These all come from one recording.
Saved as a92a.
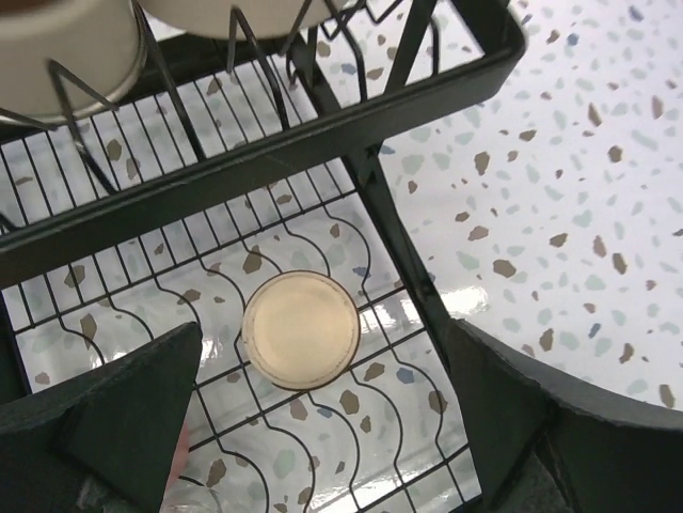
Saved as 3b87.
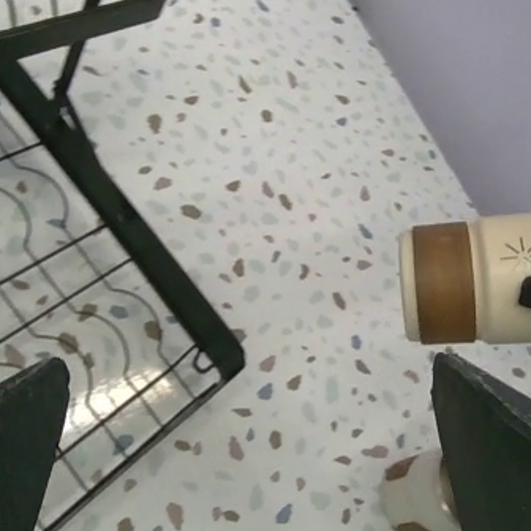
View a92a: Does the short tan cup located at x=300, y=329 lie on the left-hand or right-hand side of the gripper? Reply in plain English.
Left, no doubt.
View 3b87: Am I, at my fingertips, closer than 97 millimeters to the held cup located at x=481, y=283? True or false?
false
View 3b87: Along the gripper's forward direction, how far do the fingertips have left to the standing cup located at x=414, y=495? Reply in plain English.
I'd say 117 millimeters.
